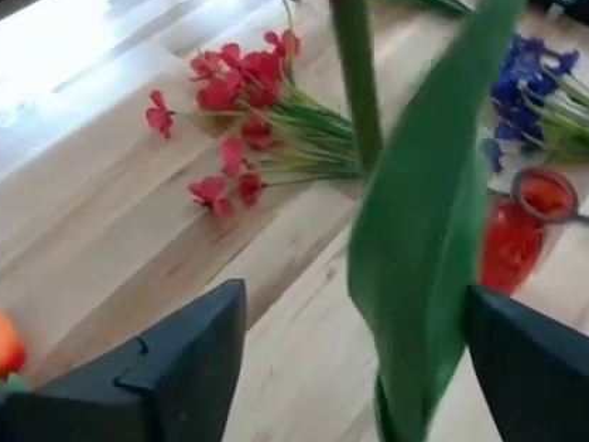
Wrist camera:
Is moving up or moving down in the wrist cam view what aims the gripper at the bloom at 158,115? -> up
The bloom at 158,115, left of the hand or right of it? -> left
alignment move for the broad leaf at 420,222? -> 0.4 in right, then 0.9 in up
How far ahead of the fingertips is the bloom at 158,115, measured along the gripper's pointing direction? -> 10.7 in
